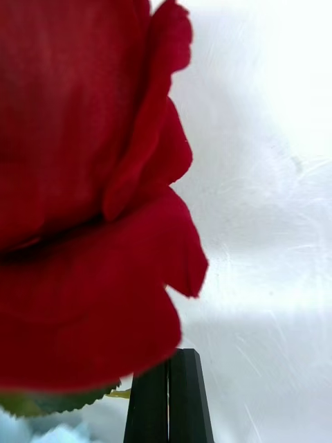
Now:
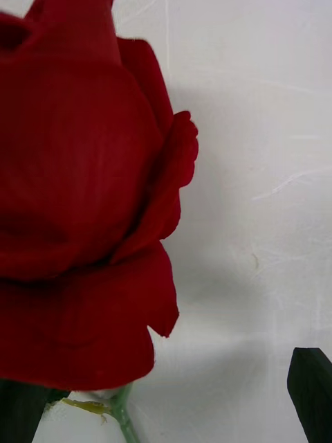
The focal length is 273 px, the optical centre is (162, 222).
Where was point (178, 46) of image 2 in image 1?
out of view
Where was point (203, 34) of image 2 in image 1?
out of view
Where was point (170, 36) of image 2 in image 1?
out of view
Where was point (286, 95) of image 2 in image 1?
out of view
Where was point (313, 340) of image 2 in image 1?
out of view
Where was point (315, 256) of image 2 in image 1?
out of view
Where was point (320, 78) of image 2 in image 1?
out of view
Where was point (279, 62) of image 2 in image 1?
out of view
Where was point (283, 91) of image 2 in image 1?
out of view
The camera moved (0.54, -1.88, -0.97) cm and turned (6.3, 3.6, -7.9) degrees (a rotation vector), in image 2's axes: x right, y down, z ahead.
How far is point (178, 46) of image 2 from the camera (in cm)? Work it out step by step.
Match in image 1: out of view, so can't triangulate
Depth ≈ 9.4 cm
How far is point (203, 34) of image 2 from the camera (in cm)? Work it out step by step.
Match in image 1: out of view, so can't triangulate
Depth ≈ 9.3 cm
